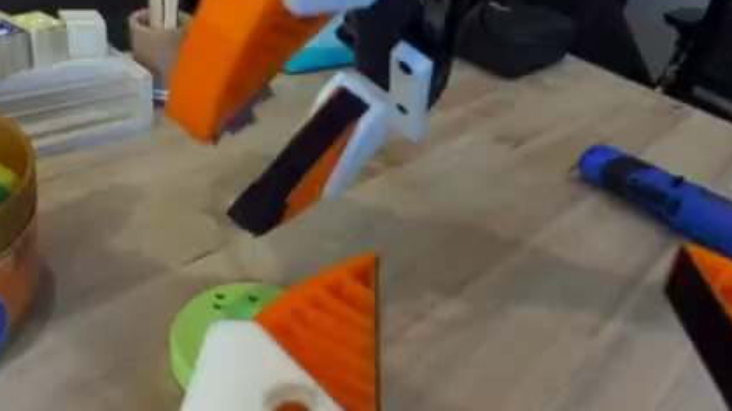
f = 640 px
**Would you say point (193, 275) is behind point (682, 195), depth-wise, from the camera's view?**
No

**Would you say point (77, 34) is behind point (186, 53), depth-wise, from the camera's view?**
Yes

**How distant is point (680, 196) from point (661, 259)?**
68 mm

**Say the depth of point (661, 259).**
539 mm

